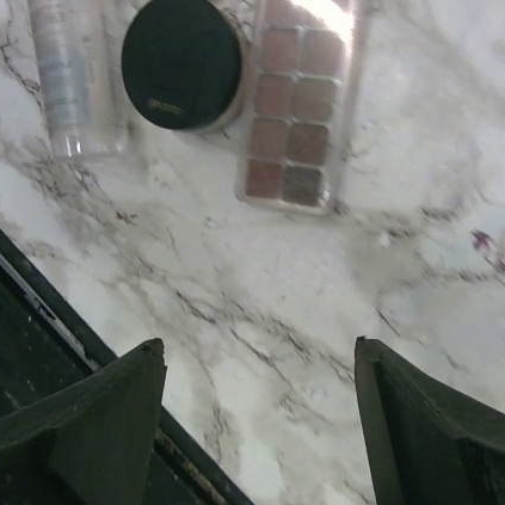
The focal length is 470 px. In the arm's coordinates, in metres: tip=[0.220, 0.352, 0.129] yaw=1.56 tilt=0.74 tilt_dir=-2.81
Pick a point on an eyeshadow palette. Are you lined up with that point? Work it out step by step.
Eyeshadow palette: at (303, 54)
Spot straight below the gripper: (332, 289)
Offset right in the picture ≈ -0.013 m
Offset up in the picture ≈ 0.119 m
Picture right, in the arm's axes = (cos(yaw), sin(yaw)) = (cos(1.56), sin(1.56)) = (0.011, 1.000)
Picture up, in the arm's axes = (-sin(yaw), cos(yaw)) = (-1.000, 0.011)
Move = offset right × picture right + offset up × picture up = -0.013 × (0.011, 1.000) + 0.119 × (-1.000, 0.011) = (-0.119, -0.012) m
Target = tip + move = (0.220, 0.352) + (-0.119, -0.012) = (0.101, 0.340) m
Length of the move = √((-0.119)² + (-0.012)²) = 0.120 m
Lined up (within 0.02 m)? 0.120 ≥ 0.02, so no
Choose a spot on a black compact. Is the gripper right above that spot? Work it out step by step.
Black compact: at (182, 50)
Spot straight below the gripper: (332, 289)
Offset right in the picture ≈ -0.065 m
Offset up in the picture ≈ 0.119 m
Picture right, in the arm's axes = (cos(yaw), sin(yaw)) = (cos(1.56), sin(1.56)) = (0.011, 1.000)
Picture up, in the arm's axes = (-sin(yaw), cos(yaw)) = (-1.000, 0.011)
Move = offset right × picture right + offset up × picture up = -0.065 × (0.011, 1.000) + 0.119 × (-1.000, 0.011) = (-0.120, -0.064) m
Target = tip + move = (0.220, 0.352) + (-0.120, -0.064) = (0.100, 0.288) m
Length of the move = √((-0.120)² + (-0.064)²) = 0.136 m
Lined up (within 0.02 m)? 0.136 ≥ 0.02, so no
